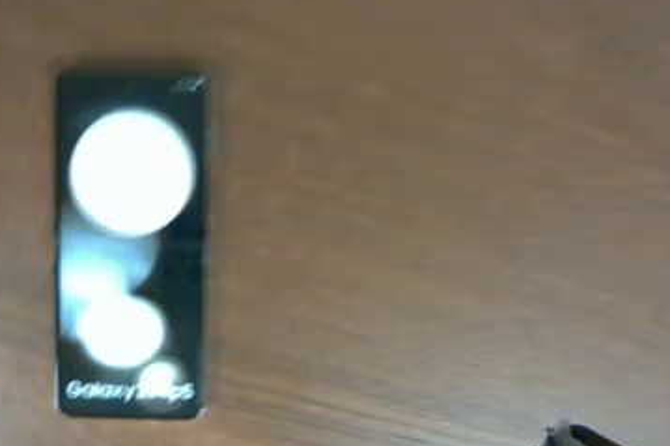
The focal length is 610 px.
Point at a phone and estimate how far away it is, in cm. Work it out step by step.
Location: (131, 109)
Edges: (133, 66), (133, 417)
Size in the image = 417 - 66 = 351 px
Actual size ≈ 17.1 cm
Depth = focal length * actual size / size in the image = 610 * 17.1 / 351 = 29.7 cm
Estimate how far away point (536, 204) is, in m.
0.305
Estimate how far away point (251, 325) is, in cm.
30.3
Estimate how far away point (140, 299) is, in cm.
29.5
